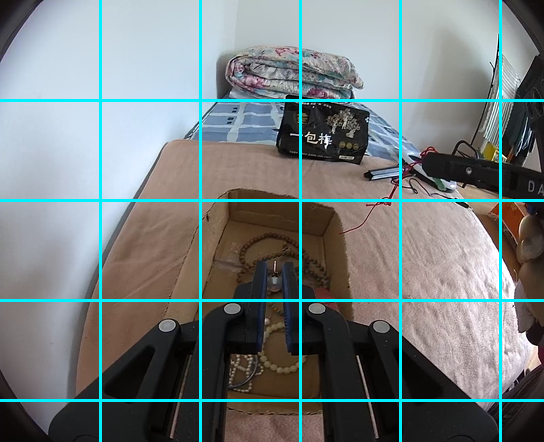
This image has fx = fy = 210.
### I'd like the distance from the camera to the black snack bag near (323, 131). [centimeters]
48.4 centimeters from the camera.

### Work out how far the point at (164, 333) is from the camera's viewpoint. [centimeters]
Looks like 6.0 centimeters.

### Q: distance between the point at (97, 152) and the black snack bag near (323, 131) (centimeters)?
About 48.6 centimeters, straight-line.

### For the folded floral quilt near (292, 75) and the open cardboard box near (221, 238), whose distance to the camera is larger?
That would be the folded floral quilt.

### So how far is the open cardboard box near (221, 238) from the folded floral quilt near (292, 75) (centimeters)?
Looks like 99.2 centimeters.

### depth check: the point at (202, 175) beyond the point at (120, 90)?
Yes

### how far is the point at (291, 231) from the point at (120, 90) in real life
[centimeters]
Roughly 39.5 centimeters in a straight line.

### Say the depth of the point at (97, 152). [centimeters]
It's about 23.2 centimeters away.

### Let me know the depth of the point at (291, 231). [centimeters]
Looks like 32.8 centimeters.

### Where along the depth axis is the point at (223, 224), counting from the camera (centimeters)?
The depth is 30.7 centimeters.

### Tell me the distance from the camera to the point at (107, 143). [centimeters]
Its depth is about 25.4 centimeters.

